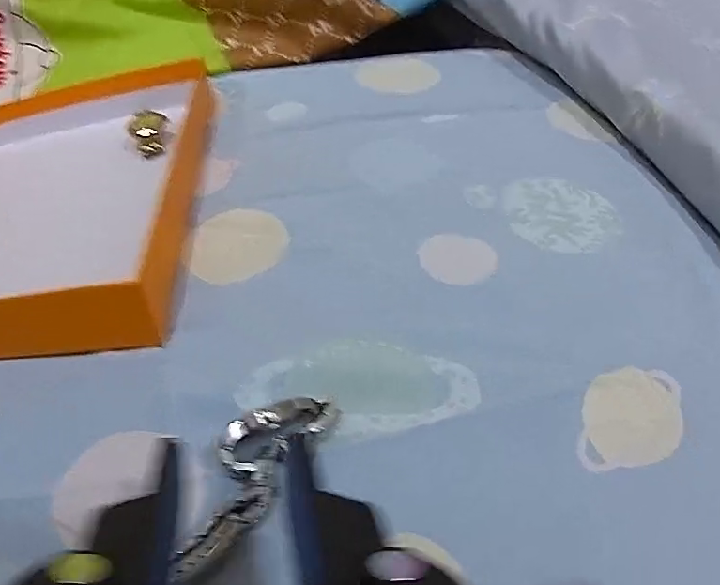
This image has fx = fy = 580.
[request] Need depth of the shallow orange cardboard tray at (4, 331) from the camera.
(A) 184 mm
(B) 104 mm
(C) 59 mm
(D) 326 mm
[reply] (A) 184 mm
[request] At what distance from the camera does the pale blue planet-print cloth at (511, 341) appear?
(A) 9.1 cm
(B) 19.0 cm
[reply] (B) 19.0 cm
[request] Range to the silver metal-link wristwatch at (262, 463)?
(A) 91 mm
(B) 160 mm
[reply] (B) 160 mm
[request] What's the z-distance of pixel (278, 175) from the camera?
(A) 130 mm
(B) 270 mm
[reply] (B) 270 mm
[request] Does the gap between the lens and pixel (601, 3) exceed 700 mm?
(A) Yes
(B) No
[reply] (B) No
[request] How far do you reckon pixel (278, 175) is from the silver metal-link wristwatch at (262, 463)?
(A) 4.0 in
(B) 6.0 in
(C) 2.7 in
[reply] (B) 6.0 in
